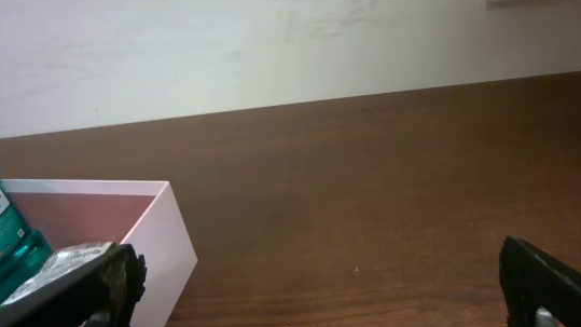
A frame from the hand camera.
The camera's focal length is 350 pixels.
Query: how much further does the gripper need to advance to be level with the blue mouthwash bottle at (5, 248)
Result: 156 millimeters
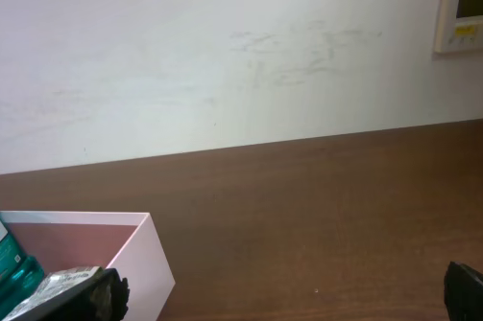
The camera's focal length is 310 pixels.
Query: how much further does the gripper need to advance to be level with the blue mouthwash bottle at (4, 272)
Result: 156 millimeters
